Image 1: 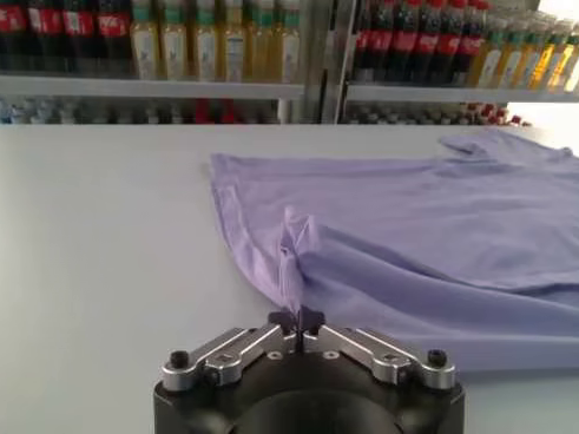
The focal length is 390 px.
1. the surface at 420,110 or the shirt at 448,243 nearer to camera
shirt at 448,243
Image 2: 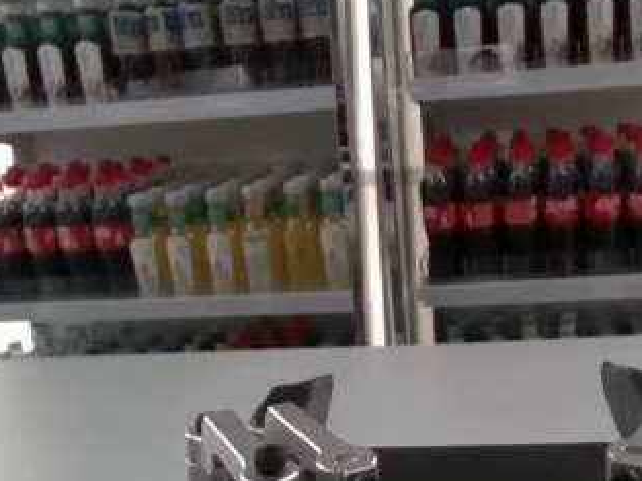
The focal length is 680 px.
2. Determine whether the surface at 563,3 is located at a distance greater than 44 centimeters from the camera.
Yes.
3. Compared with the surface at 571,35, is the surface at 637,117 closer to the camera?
No.
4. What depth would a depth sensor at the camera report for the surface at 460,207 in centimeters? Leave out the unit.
117.7
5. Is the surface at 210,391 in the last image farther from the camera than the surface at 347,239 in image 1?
Yes.
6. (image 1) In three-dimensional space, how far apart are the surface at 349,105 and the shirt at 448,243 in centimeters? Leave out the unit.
108.5
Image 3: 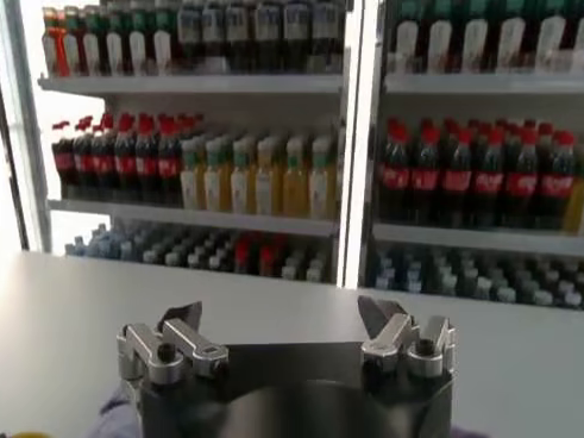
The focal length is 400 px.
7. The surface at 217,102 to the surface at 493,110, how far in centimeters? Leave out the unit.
53.2
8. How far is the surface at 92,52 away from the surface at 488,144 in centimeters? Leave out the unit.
68.1
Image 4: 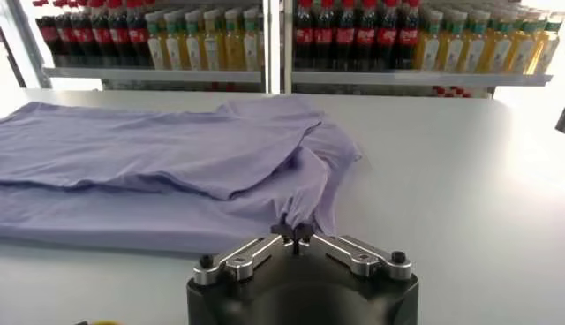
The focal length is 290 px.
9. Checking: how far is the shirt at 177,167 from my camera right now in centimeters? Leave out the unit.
31.8
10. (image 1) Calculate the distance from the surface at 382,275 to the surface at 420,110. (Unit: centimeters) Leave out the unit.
131.7
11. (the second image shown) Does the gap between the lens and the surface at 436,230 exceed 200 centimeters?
No.
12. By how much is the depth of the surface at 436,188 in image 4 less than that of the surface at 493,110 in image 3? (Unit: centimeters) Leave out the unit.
41.1
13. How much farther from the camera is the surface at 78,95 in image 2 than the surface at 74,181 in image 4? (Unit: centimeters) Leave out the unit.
108.2
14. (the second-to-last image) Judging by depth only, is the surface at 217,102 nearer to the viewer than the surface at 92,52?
No.
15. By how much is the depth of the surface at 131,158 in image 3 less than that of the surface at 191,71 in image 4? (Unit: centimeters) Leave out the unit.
38.7
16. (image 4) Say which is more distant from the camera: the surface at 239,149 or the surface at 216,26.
surface at 216,26
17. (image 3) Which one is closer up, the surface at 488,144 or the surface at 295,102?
surface at 488,144
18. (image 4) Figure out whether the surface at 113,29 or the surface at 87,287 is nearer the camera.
surface at 87,287
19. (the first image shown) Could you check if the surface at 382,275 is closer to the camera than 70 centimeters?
Yes.
